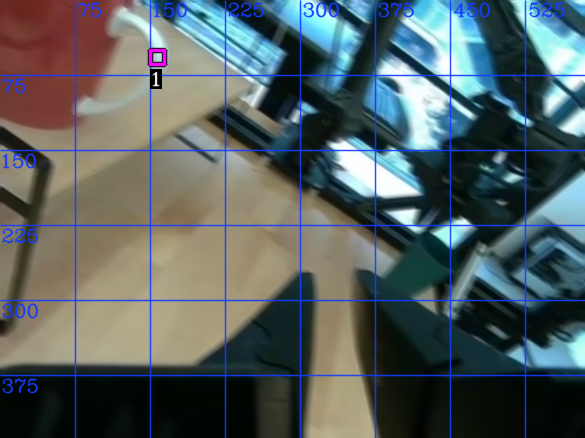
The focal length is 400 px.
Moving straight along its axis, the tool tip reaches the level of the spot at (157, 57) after 175 mm.
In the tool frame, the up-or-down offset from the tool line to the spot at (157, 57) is 69 mm up.
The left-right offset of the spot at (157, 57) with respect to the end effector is 97 mm left.
